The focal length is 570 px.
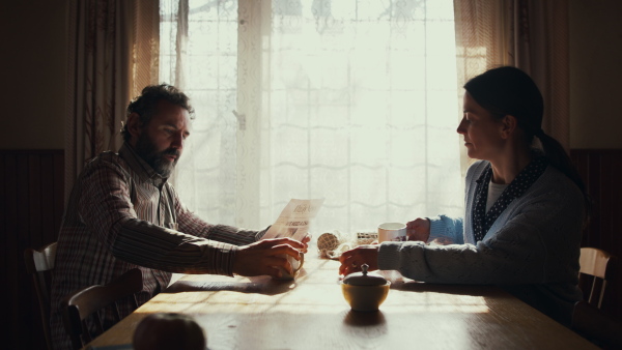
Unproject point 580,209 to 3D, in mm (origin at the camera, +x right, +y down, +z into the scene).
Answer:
(807, 104, 1700)

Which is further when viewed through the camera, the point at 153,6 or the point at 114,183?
the point at 153,6

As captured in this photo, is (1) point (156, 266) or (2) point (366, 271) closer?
(2) point (366, 271)

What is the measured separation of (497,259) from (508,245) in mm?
50

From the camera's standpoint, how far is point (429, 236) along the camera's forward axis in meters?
2.37

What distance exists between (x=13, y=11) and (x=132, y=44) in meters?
0.80

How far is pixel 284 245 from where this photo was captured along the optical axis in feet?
5.57

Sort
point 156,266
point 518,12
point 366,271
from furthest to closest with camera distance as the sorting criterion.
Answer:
point 518,12 > point 156,266 > point 366,271

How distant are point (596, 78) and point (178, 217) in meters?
2.57

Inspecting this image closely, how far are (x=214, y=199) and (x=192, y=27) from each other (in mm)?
990

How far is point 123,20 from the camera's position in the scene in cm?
320

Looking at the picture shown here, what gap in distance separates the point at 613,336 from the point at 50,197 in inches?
123

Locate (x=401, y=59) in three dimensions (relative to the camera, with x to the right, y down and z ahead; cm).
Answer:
(52, -66, 323)

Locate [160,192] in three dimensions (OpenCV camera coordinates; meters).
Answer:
(-0.60, 0.07, 2.26)

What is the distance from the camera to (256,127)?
10.5 ft

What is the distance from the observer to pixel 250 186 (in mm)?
3205

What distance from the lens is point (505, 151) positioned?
1965mm

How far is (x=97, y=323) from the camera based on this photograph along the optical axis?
4.82 feet

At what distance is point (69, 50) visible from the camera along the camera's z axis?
3184mm

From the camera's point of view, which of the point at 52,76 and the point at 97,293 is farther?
the point at 52,76

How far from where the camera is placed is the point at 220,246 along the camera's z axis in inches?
66.0

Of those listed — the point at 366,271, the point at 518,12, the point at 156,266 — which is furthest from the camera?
the point at 518,12

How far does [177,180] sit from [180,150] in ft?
3.22
